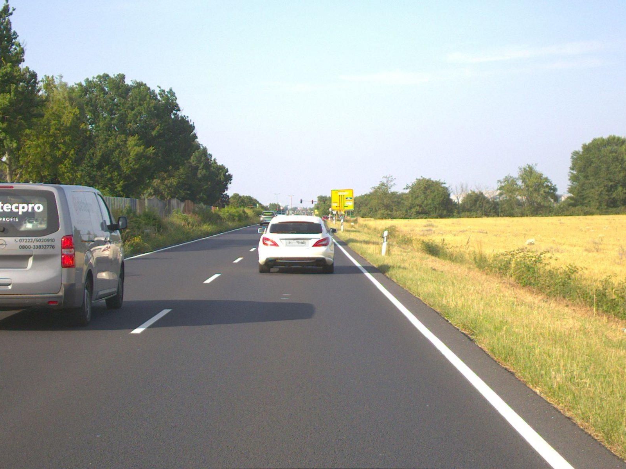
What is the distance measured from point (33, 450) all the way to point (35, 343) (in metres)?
7.09

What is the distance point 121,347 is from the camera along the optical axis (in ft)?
50.0

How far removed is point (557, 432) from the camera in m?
9.47

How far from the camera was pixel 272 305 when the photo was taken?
71.2ft

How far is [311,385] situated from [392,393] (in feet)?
2.97

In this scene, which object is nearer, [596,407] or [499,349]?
[596,407]

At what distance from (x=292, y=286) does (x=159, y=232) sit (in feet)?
98.3

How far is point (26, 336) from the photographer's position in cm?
1647

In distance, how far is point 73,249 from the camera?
16.1 metres

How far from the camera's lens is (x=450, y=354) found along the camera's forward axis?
1445 cm

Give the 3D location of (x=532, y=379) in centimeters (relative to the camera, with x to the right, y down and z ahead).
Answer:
(199, 131, 1216)

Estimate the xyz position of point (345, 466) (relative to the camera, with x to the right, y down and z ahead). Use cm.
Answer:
(20, 140, 814)

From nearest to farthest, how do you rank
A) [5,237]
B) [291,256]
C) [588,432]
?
[588,432]
[5,237]
[291,256]

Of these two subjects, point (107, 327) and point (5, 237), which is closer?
point (5, 237)

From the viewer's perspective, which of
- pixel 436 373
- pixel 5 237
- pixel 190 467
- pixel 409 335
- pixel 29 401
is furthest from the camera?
pixel 409 335

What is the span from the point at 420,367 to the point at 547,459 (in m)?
4.96

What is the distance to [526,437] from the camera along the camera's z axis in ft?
30.1

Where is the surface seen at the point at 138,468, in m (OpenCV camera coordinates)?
(-1.07, 1.42, 8.19)

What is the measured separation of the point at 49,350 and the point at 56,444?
604 centimetres

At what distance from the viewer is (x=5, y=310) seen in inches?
606

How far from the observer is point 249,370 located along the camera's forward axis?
13.1 meters

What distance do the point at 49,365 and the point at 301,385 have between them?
287cm
